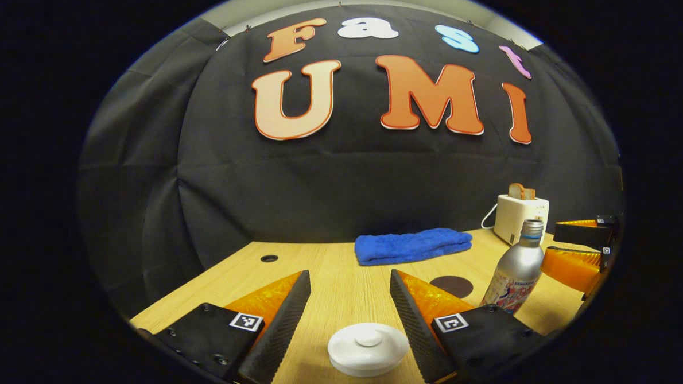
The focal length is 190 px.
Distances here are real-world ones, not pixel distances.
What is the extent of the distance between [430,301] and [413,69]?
0.691m

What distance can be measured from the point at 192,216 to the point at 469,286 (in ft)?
2.972

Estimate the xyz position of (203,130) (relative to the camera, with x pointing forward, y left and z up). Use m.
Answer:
(0.513, 0.525, 0.273)

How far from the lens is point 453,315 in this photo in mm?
57

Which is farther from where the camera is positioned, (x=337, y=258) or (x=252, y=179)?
(x=252, y=179)

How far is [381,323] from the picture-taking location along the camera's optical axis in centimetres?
21.0

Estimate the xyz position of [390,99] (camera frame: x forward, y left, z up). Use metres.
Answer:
(0.494, -0.149, 0.331)

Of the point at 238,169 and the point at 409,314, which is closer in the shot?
the point at 409,314

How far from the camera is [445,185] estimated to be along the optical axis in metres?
0.533

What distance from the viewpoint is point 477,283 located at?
0.832 ft

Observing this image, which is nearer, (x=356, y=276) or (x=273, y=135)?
(x=356, y=276)

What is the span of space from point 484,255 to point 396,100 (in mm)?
582

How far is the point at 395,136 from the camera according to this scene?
0.523m

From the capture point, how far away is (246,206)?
0.598m

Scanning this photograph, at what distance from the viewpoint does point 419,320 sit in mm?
65

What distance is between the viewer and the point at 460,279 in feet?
0.943

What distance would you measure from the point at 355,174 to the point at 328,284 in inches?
14.38

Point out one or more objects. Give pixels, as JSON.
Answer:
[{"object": "teacup lid", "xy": [368, 349]}]
